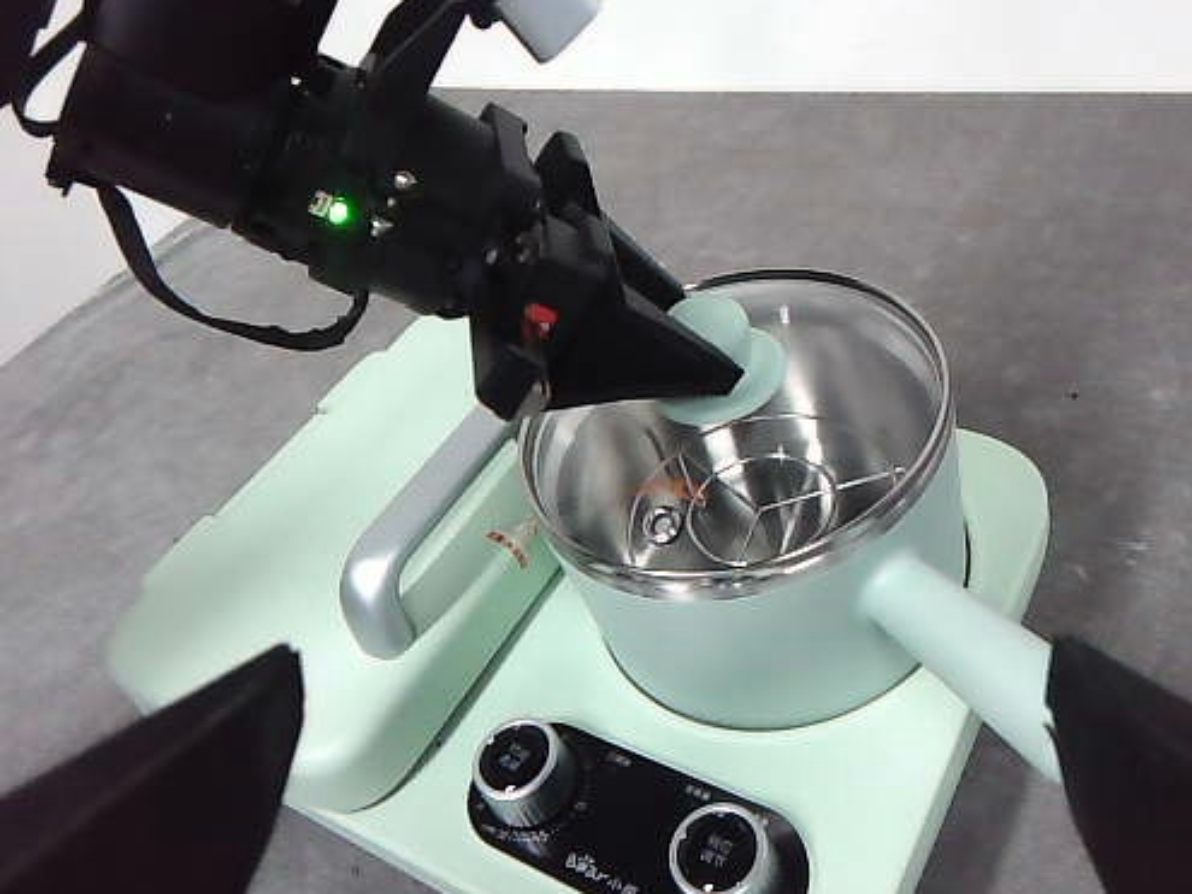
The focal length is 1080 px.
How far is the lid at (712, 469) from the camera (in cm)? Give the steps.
Real size ≈ 14.9 cm
Edge pixels: (583, 570), (914, 313)
Apparent size = √((914 - 583)² + (570 - 313)²) = 419 px
Depth = focal length × real size / apparent size = 1080 × 14.9 / 419 = 38.4 cm
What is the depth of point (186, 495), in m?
0.68
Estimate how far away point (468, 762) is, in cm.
41.3
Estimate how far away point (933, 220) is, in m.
0.68
